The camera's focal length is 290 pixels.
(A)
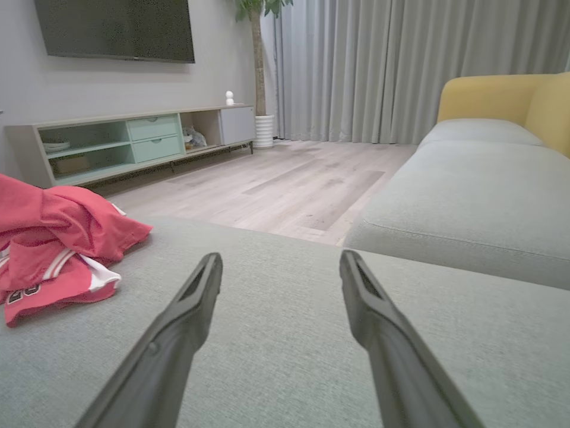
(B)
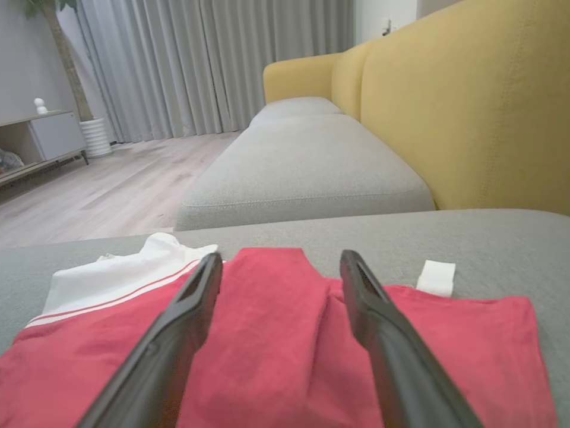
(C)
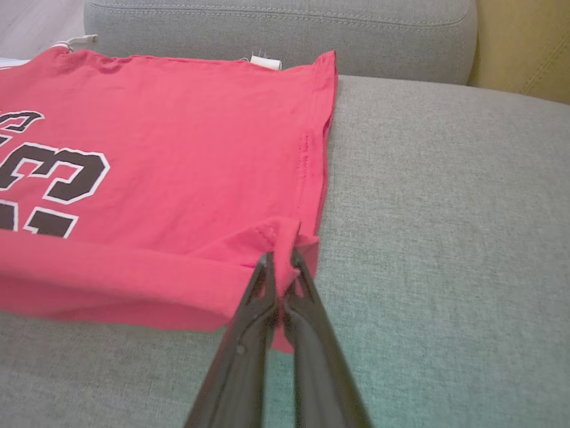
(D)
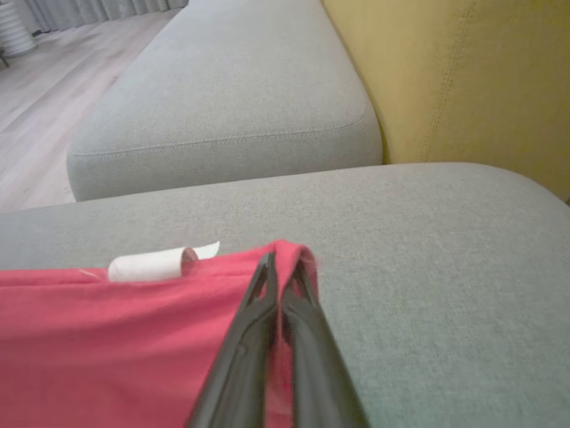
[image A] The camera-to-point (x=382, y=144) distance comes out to 11.3 ft.
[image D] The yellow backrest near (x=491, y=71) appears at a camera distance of 1.1 ft.
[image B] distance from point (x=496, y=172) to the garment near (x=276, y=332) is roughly 1.7 ft
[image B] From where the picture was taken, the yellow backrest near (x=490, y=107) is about 1.6 ft away.
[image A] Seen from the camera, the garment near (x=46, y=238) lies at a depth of 1.1 ft.
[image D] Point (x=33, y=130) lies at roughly 4.4 ft from the camera.
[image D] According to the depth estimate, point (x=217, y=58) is 2.0 ft from the camera.
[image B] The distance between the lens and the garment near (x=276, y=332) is 0.5 ft.
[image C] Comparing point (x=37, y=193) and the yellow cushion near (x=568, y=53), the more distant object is the yellow cushion near (x=568, y=53).
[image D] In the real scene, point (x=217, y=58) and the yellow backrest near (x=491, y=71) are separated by 1.6 ft, point to point.
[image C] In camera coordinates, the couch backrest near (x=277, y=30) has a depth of 1.2 ft.
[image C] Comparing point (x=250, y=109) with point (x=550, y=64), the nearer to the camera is point (x=250, y=109).
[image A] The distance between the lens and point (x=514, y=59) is 8.9 ft.
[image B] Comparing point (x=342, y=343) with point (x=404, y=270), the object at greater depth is point (x=404, y=270).
